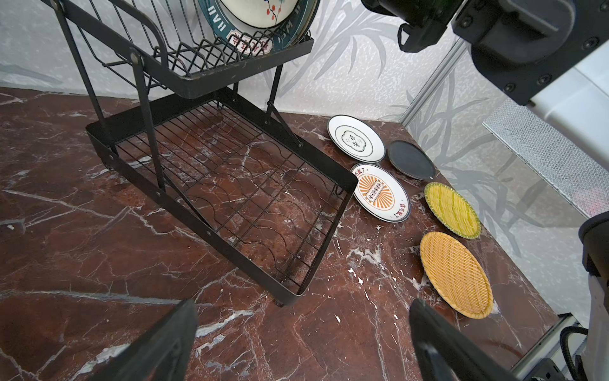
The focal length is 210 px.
How far are the tips of the gripper jaws from the dish rack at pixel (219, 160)?
I estimate 42.3 cm.
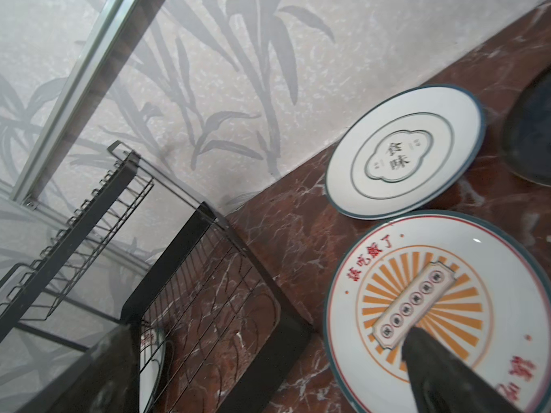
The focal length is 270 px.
How far are the tips of the gripper jaws from the white plate at pixel (410, 146)?
I estimate 33.4 cm.
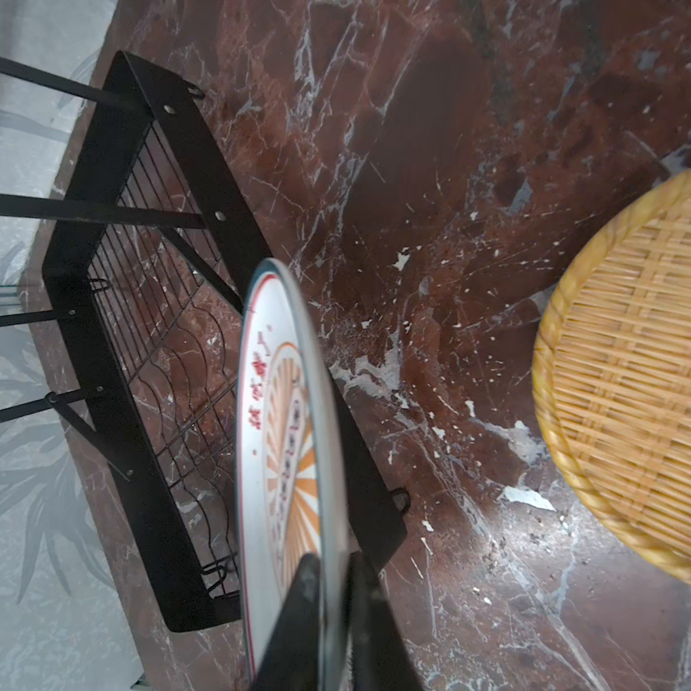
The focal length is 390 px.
How far are the tips of the gripper jaws from the white plate at pixel (288, 435)?
I estimate 7.6 cm.
